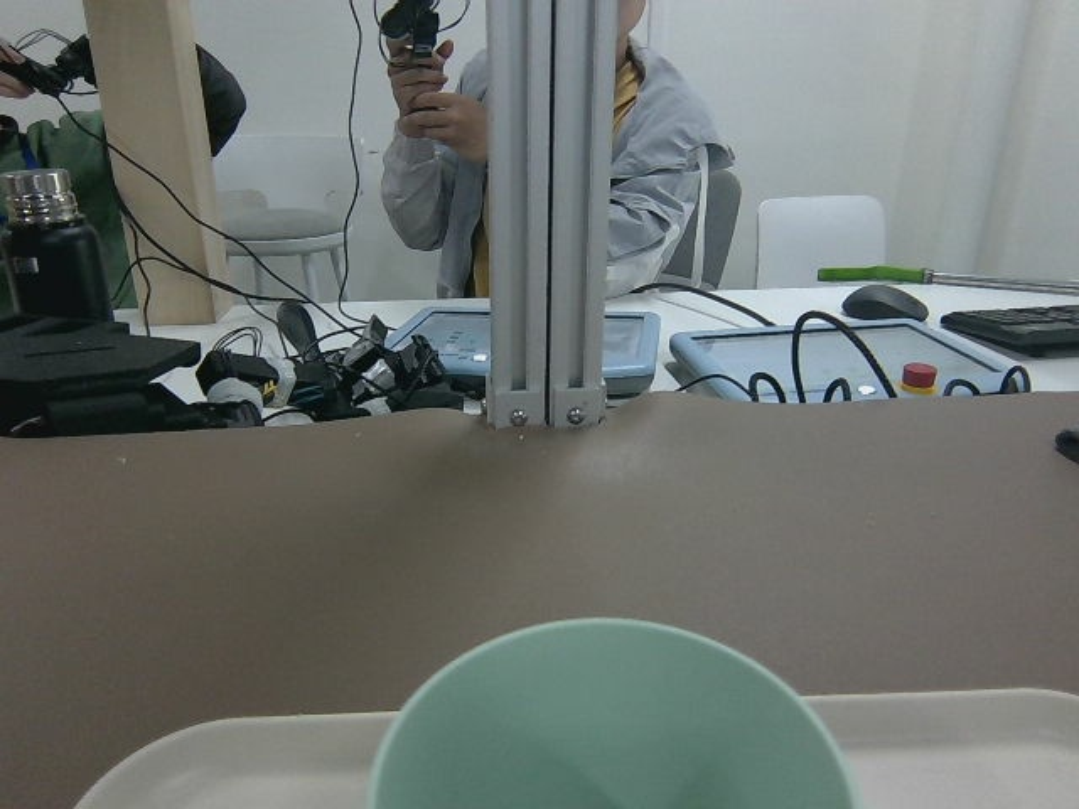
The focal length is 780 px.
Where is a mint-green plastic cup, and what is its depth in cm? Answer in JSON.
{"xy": [594, 712], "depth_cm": 18.7}
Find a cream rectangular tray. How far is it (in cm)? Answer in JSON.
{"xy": [950, 749], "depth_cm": 23.9}
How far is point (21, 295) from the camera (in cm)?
63.2
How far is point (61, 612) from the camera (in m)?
0.30
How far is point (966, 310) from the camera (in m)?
1.10
